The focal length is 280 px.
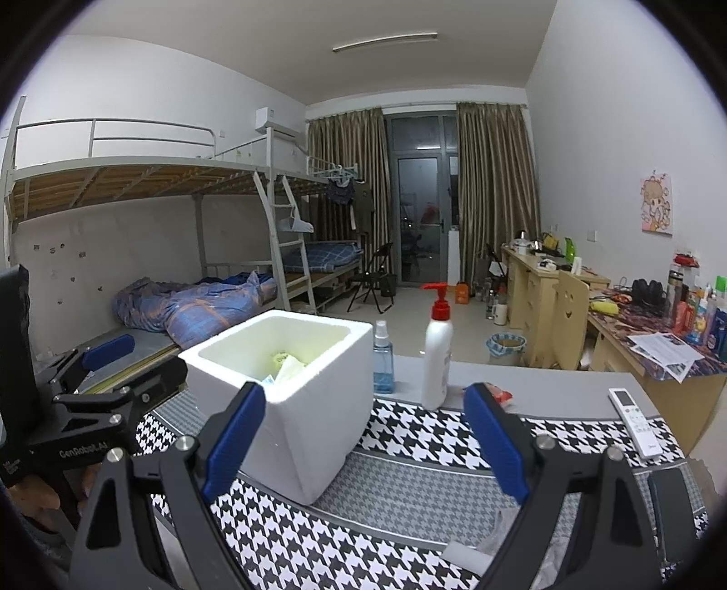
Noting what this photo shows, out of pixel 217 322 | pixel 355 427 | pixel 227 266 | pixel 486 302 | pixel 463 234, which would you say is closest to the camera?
pixel 355 427

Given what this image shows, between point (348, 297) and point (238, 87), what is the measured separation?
10.450ft

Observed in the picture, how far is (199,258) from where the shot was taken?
2.376 meters

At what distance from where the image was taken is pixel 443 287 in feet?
1.252

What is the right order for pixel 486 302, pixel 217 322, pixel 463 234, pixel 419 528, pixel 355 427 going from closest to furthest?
pixel 419 528, pixel 355 427, pixel 217 322, pixel 486 302, pixel 463 234

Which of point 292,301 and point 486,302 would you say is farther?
point 486,302

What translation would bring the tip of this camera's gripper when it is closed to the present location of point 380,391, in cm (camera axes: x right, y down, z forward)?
(2.9, 10.7, 34.4)

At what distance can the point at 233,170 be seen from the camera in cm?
164.6

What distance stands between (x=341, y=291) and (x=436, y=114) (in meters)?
2.933

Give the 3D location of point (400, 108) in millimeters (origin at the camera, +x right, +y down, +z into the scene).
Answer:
(546, -2953, 3290)

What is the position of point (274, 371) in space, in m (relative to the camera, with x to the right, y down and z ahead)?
(-0.132, 0.092, 0.391)

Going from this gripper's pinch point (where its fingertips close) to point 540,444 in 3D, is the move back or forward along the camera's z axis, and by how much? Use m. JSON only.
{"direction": "back", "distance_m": 0.062}

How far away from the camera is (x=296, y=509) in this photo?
24.7 centimetres

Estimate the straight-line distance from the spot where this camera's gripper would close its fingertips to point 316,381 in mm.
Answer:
122

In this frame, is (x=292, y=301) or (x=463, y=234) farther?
(x=463, y=234)

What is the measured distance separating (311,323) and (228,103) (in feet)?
11.235

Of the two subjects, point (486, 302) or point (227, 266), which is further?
point (486, 302)

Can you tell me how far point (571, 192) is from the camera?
1891 millimetres

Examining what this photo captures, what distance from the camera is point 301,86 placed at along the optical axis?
9.761 ft

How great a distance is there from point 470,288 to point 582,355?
277.6 cm

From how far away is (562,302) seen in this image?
3.399 feet

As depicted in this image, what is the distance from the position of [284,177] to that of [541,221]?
3089 mm

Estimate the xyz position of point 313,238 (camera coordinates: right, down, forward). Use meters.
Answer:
(-0.785, -1.105, 4.207)

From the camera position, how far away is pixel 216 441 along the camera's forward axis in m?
0.072

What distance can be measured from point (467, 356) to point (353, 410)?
6.351 feet

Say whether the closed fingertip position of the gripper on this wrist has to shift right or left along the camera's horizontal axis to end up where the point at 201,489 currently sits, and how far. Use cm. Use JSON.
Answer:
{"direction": "left", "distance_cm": 4.6}

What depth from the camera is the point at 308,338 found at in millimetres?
377
